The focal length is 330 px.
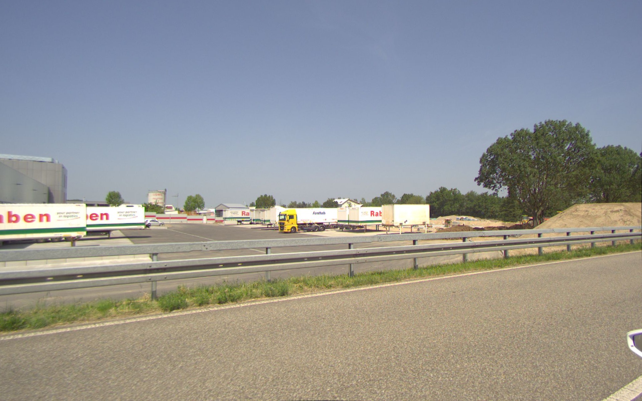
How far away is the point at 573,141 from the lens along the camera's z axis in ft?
110

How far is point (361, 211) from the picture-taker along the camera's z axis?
174 feet

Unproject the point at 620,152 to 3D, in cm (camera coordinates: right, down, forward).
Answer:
(4342, -705, 4818)

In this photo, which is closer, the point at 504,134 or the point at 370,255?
the point at 370,255

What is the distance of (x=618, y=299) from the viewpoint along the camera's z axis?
217 inches

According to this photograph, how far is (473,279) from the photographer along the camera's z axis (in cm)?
689

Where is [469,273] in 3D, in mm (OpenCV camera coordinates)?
(3322, 1550, 7467)

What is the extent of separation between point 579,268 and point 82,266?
23653mm

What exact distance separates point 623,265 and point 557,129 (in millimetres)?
32201

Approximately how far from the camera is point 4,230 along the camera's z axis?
82.3ft

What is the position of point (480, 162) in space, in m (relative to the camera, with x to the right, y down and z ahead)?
(18.87, -4.66, 39.54)

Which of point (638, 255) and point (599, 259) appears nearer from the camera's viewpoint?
point (599, 259)

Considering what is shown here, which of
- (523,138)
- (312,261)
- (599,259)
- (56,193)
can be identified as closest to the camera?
(312,261)

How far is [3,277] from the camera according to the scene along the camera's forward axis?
54.6ft

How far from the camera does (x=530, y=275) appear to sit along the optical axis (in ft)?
23.7

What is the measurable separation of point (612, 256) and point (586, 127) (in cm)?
3302

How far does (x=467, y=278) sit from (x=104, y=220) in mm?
46928

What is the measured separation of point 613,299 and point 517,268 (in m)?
2.82

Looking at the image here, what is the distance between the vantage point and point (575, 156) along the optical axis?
37.8 m

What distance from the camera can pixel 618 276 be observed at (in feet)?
24.3

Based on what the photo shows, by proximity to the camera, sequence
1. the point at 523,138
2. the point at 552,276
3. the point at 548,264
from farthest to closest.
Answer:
the point at 523,138
the point at 548,264
the point at 552,276

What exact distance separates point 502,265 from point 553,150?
3126 centimetres

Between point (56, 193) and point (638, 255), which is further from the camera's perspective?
point (56, 193)
